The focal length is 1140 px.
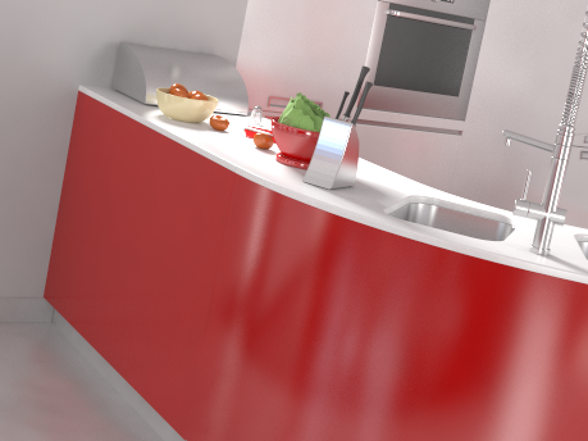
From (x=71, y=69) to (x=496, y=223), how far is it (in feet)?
5.62

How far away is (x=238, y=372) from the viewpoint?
3.05 meters

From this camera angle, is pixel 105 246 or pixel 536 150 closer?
pixel 105 246

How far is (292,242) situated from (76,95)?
1.49 meters

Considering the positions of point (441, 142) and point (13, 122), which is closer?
point (13, 122)

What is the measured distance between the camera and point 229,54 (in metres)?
4.34

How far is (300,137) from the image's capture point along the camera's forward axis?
3.18 m

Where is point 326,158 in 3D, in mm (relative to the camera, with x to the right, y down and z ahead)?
(86, -166, 3027)

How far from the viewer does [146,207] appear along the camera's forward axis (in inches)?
140

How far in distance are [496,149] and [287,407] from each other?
256 cm

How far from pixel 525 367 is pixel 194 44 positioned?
6.90 ft

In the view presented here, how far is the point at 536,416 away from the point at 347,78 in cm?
227

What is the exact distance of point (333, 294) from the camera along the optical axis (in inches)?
111

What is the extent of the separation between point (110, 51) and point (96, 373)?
1132mm

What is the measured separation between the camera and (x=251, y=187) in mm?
3024

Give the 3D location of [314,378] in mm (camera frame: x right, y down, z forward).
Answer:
(53, 391, 2871)

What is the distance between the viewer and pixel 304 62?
452 cm

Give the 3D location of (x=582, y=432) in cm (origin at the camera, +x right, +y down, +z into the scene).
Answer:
(67, 49, 264)

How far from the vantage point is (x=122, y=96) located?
398 centimetres

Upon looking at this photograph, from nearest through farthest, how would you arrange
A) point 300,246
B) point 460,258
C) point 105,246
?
point 460,258 → point 300,246 → point 105,246

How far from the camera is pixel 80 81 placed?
4.06m

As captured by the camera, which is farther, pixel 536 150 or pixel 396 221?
pixel 536 150

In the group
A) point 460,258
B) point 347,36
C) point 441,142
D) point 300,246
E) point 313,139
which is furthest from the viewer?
point 441,142
